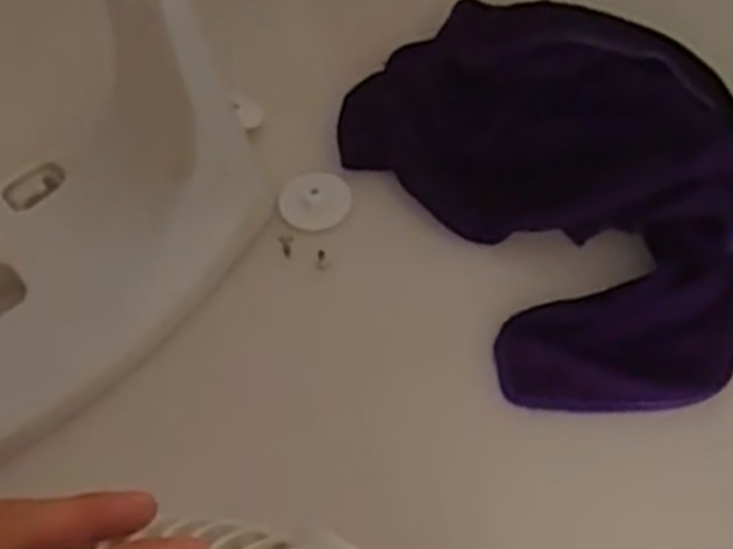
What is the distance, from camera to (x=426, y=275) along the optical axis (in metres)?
0.46

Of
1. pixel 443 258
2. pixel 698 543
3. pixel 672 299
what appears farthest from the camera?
pixel 443 258

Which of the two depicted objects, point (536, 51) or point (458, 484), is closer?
point (458, 484)

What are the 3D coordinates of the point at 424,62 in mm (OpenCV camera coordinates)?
(31, -113, 511)

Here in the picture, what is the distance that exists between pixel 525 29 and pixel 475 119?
0.06 m

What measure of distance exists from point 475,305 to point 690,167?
11.5cm

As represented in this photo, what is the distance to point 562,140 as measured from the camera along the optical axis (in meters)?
0.46

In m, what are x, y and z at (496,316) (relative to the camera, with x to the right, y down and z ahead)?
(0.060, 0.019, 0.438)

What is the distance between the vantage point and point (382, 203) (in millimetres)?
478

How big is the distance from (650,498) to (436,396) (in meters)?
0.10

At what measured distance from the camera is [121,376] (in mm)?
441

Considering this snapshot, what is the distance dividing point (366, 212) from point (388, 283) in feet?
0.13

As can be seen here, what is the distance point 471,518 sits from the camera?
40.7cm

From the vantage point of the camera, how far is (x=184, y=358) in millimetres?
445

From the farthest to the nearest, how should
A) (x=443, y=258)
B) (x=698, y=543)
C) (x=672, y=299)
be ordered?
(x=443, y=258) > (x=672, y=299) > (x=698, y=543)

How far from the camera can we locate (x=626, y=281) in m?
0.44

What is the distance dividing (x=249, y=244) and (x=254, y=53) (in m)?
0.29

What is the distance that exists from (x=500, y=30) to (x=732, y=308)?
0.609 feet

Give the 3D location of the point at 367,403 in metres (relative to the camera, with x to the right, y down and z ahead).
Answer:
(0.001, 0.058, 0.438)

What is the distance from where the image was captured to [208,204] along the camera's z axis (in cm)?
45.6

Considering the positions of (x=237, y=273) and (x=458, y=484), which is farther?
(x=237, y=273)

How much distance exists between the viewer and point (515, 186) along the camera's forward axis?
0.46 meters
